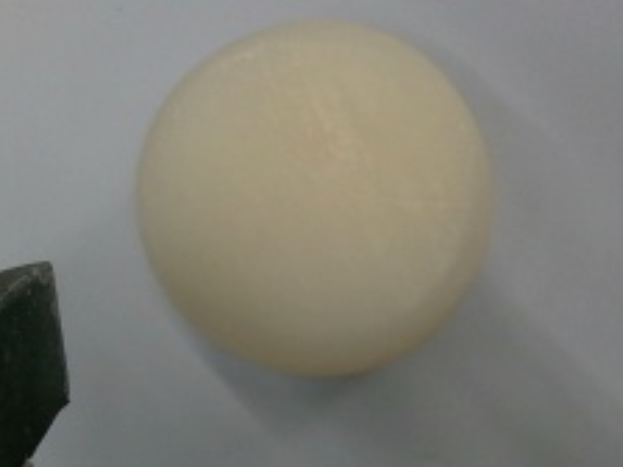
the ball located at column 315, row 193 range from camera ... 99 millimeters
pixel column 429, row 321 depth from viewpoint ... 99 millimeters
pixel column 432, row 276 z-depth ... 98 millimeters
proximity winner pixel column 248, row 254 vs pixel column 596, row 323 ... Pixel column 248, row 254
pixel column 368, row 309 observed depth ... 97 millimeters
